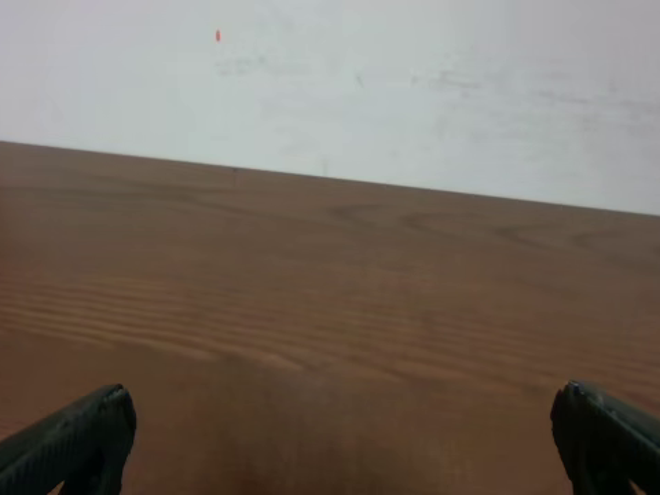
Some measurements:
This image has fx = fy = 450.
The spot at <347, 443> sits 0.273 m from the camera.
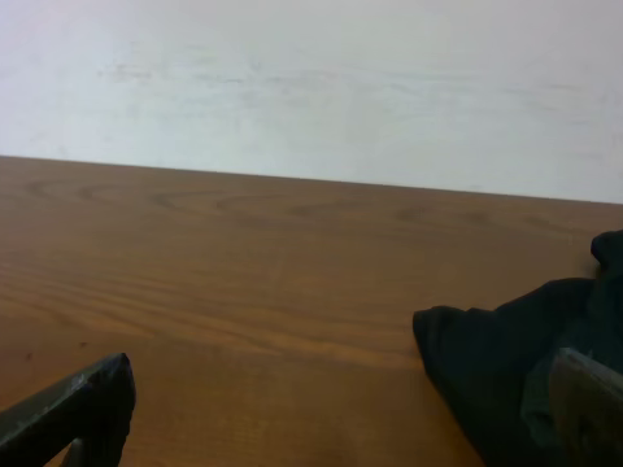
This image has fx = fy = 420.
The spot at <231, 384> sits 0.308 m from the camera.
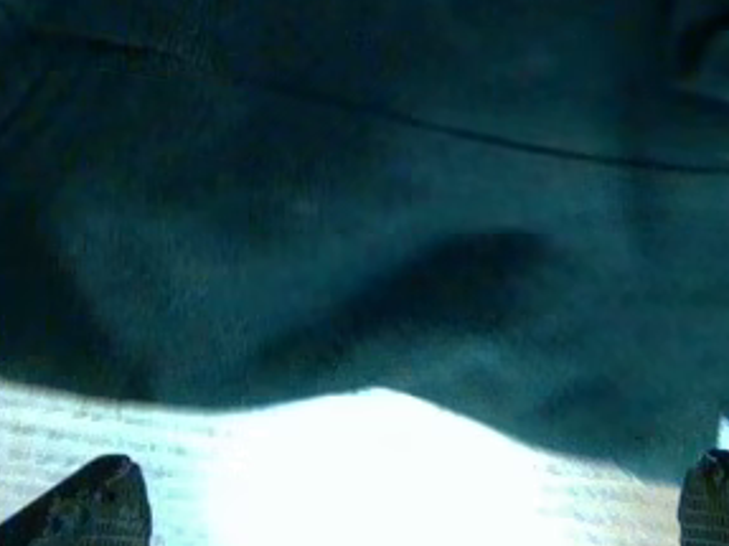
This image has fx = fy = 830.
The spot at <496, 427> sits 0.139 m from the camera.
